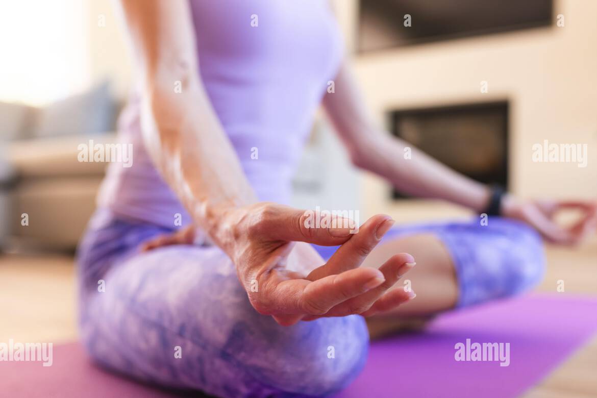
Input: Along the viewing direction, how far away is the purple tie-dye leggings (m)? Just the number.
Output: 1.23
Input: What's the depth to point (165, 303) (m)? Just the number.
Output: 1.32
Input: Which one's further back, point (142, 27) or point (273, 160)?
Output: point (273, 160)
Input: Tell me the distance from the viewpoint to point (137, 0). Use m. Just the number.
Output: 1.31
